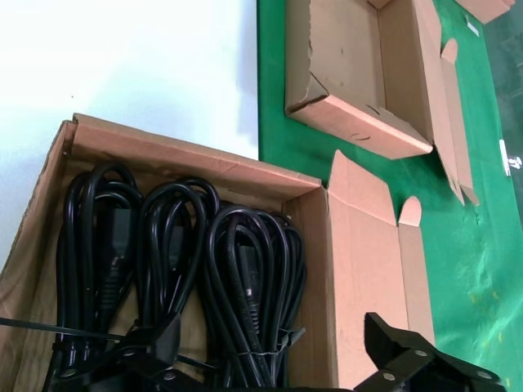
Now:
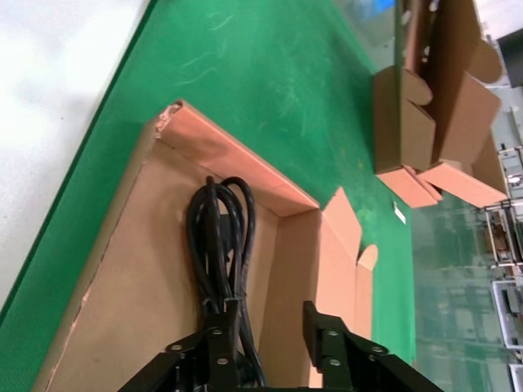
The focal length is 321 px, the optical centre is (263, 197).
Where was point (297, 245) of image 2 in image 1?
[397, 19]
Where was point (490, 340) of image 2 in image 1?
out of view
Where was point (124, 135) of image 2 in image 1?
out of view
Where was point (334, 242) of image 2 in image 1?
[424, 19]
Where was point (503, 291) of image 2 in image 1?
out of view
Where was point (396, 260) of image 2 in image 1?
[475, 64]
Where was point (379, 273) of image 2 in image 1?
[461, 70]
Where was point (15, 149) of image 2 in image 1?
out of view
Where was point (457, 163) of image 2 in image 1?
out of view
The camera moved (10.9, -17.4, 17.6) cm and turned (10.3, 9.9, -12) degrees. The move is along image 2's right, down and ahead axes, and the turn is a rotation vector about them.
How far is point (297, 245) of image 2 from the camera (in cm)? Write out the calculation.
In image 1: (397, 19)
Lens distortion: small
Without the rotation = (397, 19) rotated by (-10.3, -9.9, 12) degrees = (353, 117)
Shift in y = 117 - 245 = -128 px
Pixels from centre = 117 - 197 = -80 px
Depth = (focal length * move down - pixels from centre * move ahead) / shift = (321 * (-17.4) - (-80) * 17.6) / (-128) = (-5585.4 - (-1408)) / (-128) = -4177.4 / (-128) = 32.6 cm
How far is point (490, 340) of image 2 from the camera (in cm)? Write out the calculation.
In image 1: out of view, so can't triangulate
Estimated depth ~ 332.7 cm
